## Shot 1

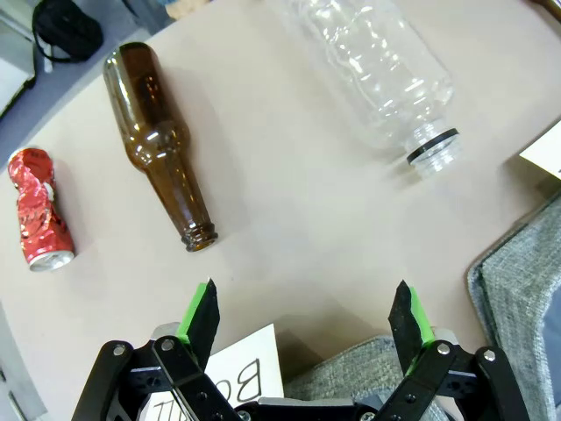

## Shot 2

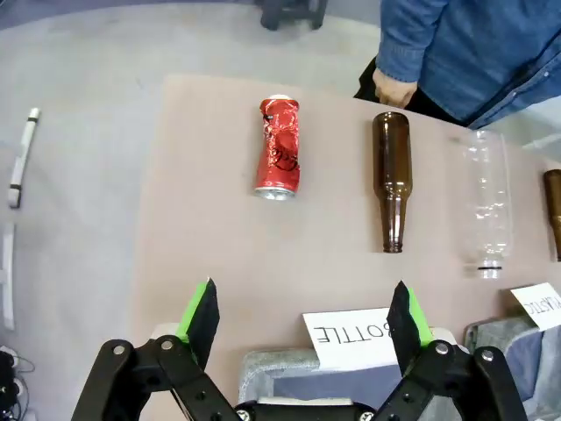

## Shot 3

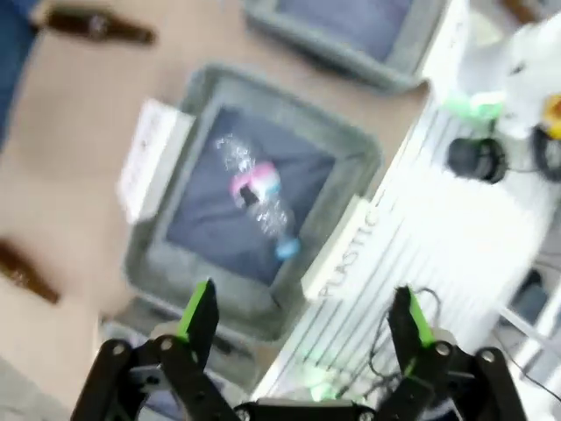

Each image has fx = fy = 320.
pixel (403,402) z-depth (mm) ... 73
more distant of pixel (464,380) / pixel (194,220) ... pixel (194,220)
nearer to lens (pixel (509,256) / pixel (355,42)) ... pixel (355,42)
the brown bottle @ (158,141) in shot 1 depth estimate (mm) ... 227
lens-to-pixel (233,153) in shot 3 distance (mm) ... 403
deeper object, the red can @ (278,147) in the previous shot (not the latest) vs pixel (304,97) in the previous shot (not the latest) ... pixel (304,97) in the previous shot (not the latest)
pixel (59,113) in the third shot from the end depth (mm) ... 300
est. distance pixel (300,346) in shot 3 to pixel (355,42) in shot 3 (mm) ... 457
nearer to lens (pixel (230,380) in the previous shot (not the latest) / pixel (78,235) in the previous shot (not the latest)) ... pixel (230,380) in the previous shot (not the latest)
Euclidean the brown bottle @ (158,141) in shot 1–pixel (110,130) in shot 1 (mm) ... 107
